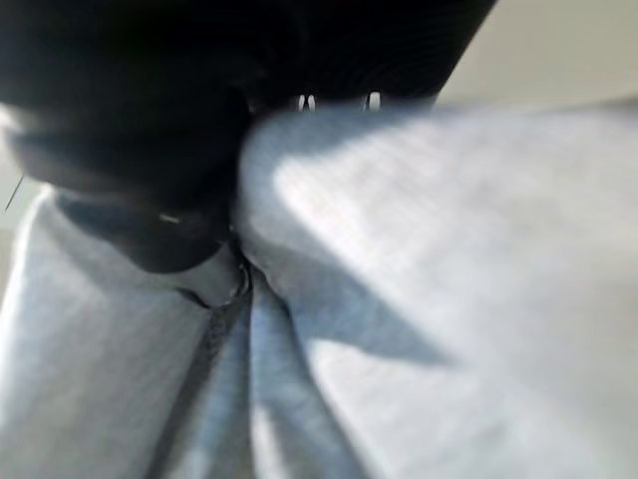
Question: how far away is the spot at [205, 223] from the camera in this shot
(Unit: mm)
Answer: 73 millimetres

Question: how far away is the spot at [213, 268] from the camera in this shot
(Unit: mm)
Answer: 82 millimetres

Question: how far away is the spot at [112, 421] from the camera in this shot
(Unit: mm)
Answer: 80 millimetres

